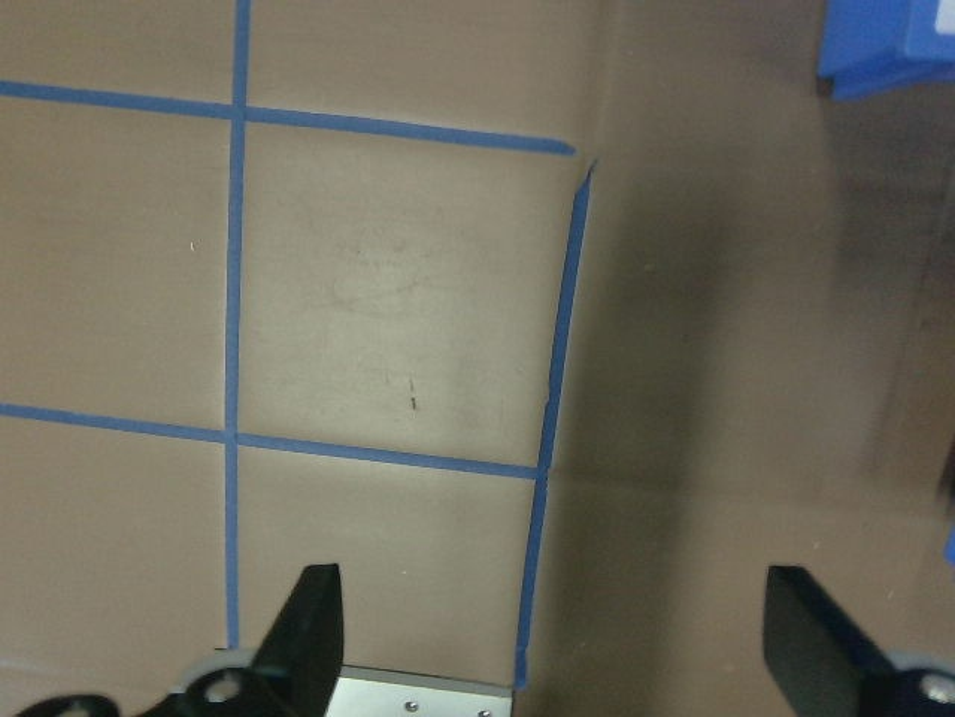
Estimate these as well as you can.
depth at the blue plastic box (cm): 37.6
